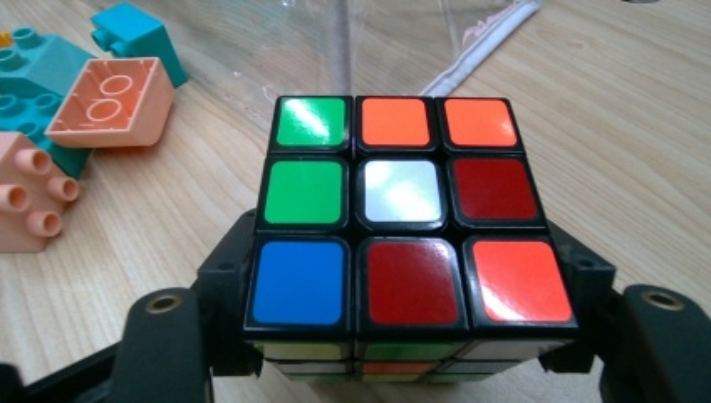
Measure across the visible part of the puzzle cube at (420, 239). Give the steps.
True size: about 5.5 cm
Edge pixels: (256, 237), (550, 241)
Size in pixels = sqrt((550 - 256)^2 + (241 - 237)^2) = 294 px
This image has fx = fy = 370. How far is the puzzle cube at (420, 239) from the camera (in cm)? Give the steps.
Depth = focal length * true size / size in pixels = 370 * 5.5 / 294 = 6.9 cm
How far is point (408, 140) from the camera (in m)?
0.082
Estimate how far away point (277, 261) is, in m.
0.067
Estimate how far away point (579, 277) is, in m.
0.069
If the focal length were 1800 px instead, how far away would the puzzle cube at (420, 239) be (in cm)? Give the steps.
Depth = focal length * true size / size in pixels = 1800 * 5.5 / 294 = 33.7 cm
